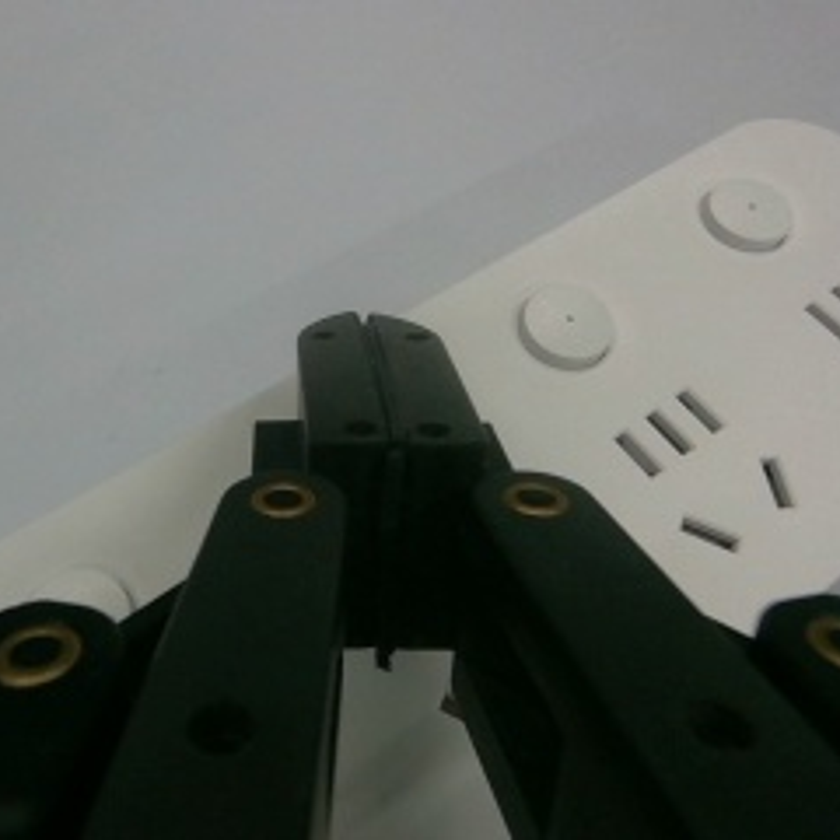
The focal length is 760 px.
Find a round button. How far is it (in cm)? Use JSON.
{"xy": [565, 323], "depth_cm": 12.0}
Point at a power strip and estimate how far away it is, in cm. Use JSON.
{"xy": [691, 404], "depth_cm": 11.5}
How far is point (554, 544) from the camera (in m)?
0.071
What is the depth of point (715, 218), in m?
0.130
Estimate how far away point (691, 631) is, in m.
0.060
